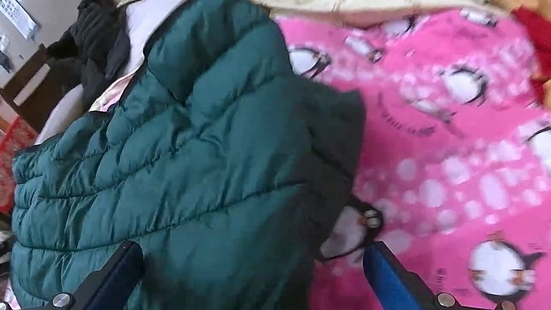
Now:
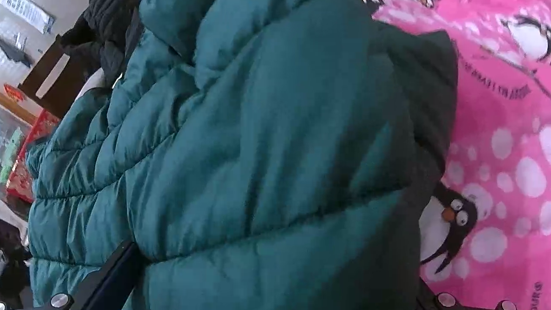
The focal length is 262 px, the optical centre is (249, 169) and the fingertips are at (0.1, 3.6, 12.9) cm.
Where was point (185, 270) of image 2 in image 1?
[178, 232]
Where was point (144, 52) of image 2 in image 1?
[147, 89]
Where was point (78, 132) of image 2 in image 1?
[77, 146]
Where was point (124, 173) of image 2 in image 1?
[125, 178]
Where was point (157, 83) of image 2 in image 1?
[158, 115]
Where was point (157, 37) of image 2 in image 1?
[159, 81]
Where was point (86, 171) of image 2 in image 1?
[87, 177]
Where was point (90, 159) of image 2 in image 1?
[91, 168]
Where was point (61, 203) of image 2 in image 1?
[62, 202]
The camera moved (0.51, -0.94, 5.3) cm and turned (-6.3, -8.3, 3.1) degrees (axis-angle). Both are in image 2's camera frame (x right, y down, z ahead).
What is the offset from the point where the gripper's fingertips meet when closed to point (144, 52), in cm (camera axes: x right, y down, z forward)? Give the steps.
In image 1: (147, 89)
Lens distortion: noticeable, but triangulation still works here
With the camera's turn undone = (147, 89) rotated by (6.3, 8.3, -3.1) degrees = (181, 65)
Disparity in x = 181 - 144 = 37 px
Pixels from centre = 181 - 249 = -68 px
Depth = (focal length * move right - pixels from centre * move ahead) / disparity = (262 * 0.51 - (-68) * 5.3) / 37 = (133.62 - (-360.4)) / 37 = 494.02 / 37 = 13.4 cm
Right of the camera ~ -6.2 cm
Down from the camera ~ -6.9 cm
Offset = (right, down, depth) - fingertips = (-6.2, -6.9, 13.4) - (0.1, 3.6, 12.9) = (-6.3, -10.5, 0.5) cm
Would the fingertips close on that exact spot? no
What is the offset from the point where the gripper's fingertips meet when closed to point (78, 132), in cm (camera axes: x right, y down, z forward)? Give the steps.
In image 1: (77, 146)
Lens distortion: noticeable, but triangulation still works here
With the camera's turn undone = (77, 146) rotated by (6.3, 8.3, -3.1) degrees = (123, 127)
Disparity in x = 123 - 78 = 45 px
Pixels from centre = 123 - 249 = -126 px
Depth = (focal length * move right - pixels from centre * move ahead) / disparity = (262 * 0.51 - (-126) * 5.3) / 45 = (133.62 - (-667.8)) / 45 = 801.42 / 45 = 17.8 cm
Right of the camera ~ -14.0 cm
Down from the camera ~ -3.1 cm
Offset = (right, down, depth) - fingertips = (-14.0, -3.1, 17.8) - (0.1, 3.6, 12.9) = (-14.1, -6.7, 4.9) cm
Would the fingertips close on that exact spot? no
